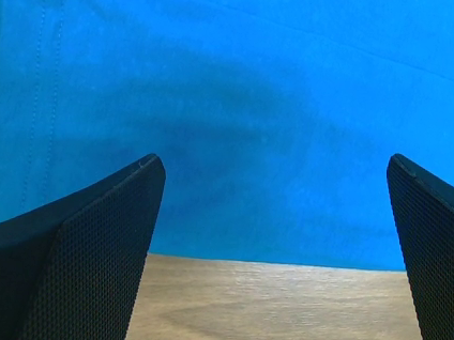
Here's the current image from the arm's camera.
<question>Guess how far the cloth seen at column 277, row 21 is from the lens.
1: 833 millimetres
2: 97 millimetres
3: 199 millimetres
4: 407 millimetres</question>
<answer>3</answer>
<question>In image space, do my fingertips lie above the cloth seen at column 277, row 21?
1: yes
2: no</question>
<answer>2</answer>
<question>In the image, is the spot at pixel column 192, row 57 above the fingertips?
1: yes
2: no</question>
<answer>1</answer>
